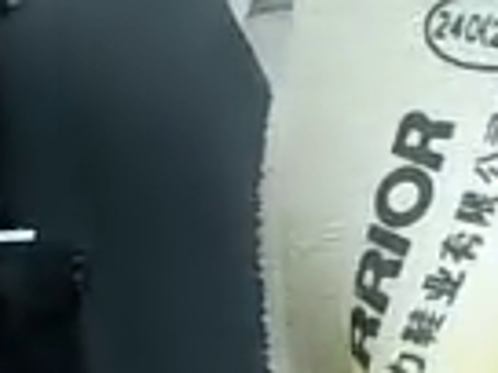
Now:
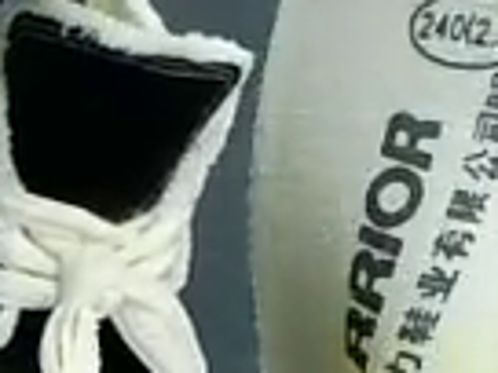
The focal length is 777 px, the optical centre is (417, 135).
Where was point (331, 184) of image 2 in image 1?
moved
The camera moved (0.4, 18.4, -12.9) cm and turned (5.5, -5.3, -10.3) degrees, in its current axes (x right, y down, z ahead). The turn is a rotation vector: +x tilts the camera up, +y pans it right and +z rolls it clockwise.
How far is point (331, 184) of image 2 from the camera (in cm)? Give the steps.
Match in image 1: it moved, so can't triangulate
Depth by eye ≈ 11.4 cm
